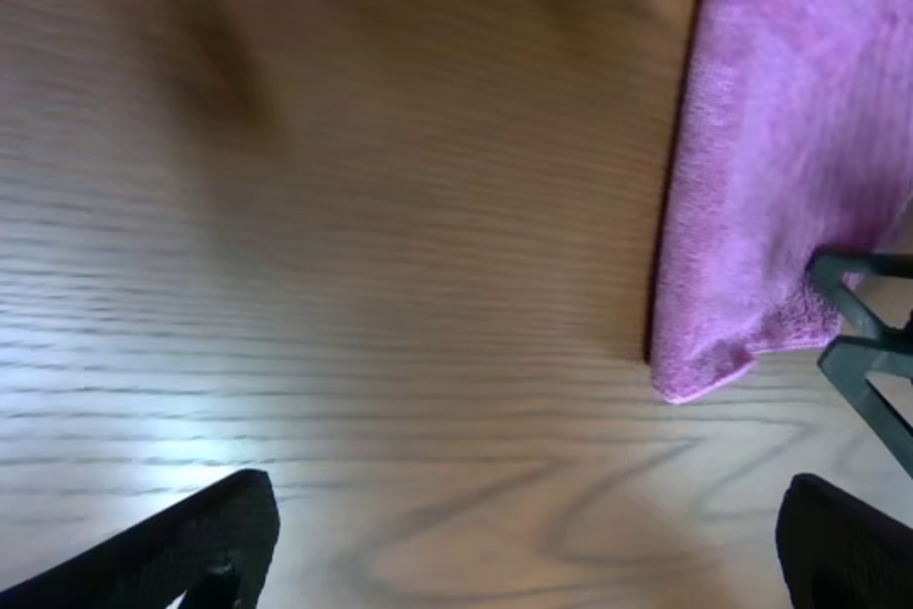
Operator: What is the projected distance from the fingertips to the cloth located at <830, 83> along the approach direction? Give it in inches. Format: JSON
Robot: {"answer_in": 7.5}
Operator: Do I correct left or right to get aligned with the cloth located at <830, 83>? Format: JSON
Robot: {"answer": "right"}
